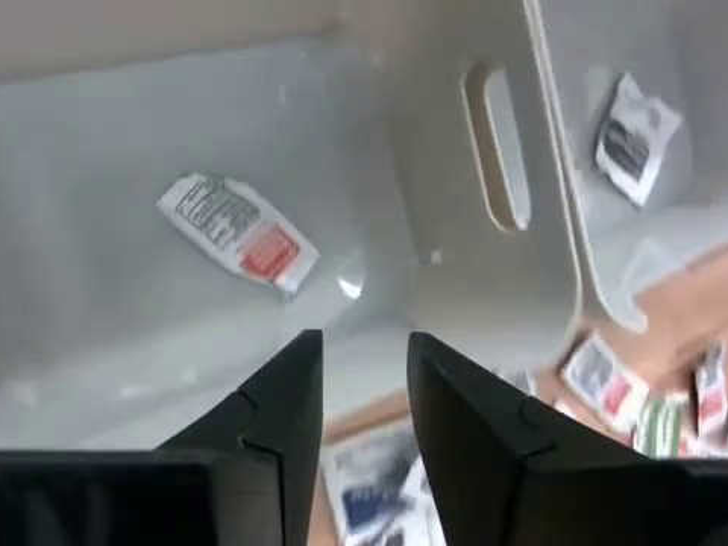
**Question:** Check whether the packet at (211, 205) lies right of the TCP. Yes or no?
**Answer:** No.

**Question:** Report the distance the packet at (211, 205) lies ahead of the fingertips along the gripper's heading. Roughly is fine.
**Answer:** About 9 cm along the axis.

